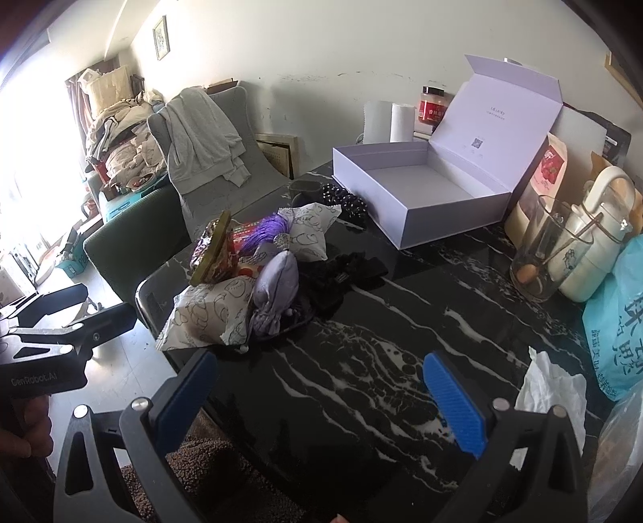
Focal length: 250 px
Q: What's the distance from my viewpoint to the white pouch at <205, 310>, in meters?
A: Maybe 0.191 m.
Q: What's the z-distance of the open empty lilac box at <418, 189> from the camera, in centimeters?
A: That's 38.8 cm.
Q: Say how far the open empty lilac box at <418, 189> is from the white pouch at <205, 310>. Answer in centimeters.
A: That's roughly 37.9 cm.
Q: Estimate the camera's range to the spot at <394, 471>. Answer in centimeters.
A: 13.9 cm.
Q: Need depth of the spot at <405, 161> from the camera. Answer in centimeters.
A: Around 44.8 cm.
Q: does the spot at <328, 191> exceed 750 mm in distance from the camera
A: no
